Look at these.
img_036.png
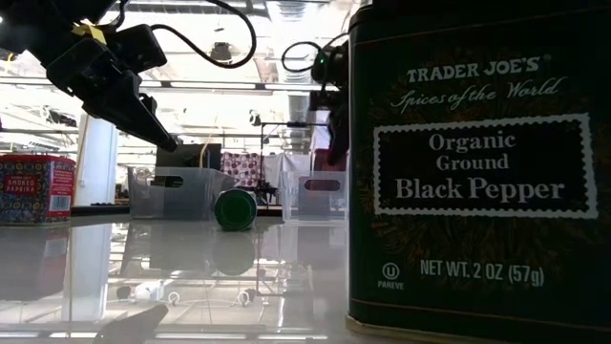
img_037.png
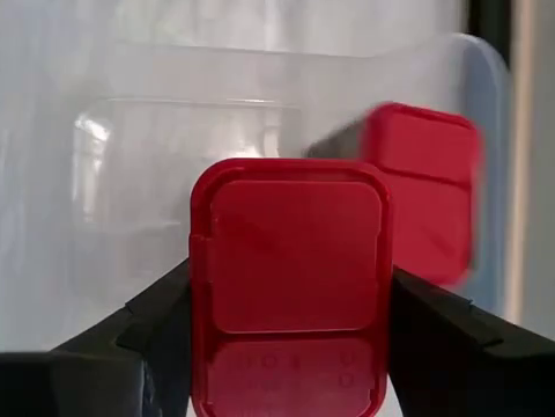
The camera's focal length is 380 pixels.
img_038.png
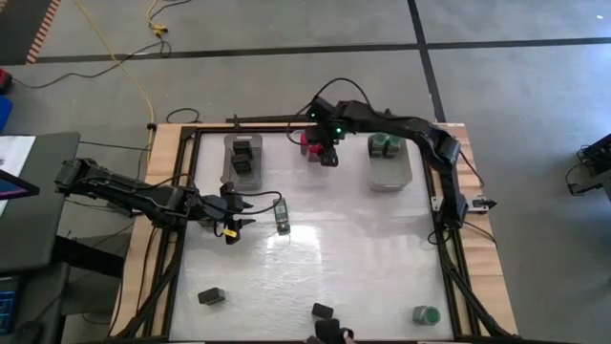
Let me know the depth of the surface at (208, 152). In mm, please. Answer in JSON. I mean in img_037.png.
{"estimate_mm": 215}
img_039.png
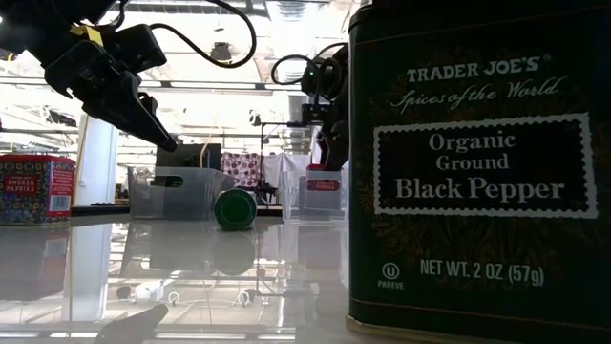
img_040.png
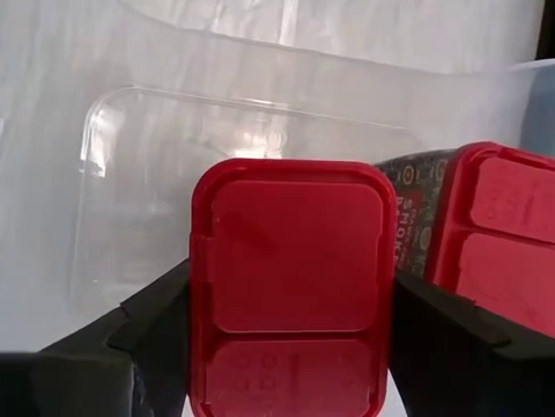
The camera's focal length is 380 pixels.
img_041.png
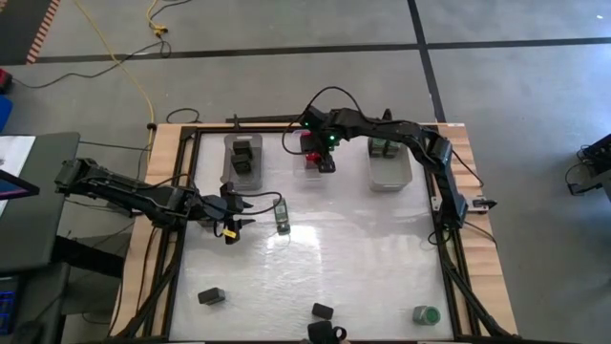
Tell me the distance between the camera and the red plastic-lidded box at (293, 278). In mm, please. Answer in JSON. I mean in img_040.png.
{"estimate_mm": 83}
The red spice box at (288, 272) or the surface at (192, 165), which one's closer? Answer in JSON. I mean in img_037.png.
{"estimate": "red spice box at (288, 272)"}
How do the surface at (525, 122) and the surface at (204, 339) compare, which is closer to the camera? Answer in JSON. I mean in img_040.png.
{"estimate": "surface at (204, 339)"}
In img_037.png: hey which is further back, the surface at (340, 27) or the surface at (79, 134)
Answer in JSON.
{"estimate": "surface at (340, 27)"}
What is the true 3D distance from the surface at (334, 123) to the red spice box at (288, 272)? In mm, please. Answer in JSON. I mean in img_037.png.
{"estimate_mm": 167}
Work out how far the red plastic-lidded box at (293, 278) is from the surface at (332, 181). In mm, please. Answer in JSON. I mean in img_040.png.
{"estimate_mm": 23}
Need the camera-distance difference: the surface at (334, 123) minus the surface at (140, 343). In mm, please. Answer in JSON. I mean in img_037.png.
{"estimate_mm": 174}
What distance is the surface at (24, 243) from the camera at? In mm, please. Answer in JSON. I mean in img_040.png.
{"estimate_mm": 167}
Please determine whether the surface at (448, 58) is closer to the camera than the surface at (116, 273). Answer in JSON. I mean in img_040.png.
{"estimate": false}
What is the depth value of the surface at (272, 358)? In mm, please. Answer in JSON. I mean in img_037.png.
{"estimate_mm": 83}
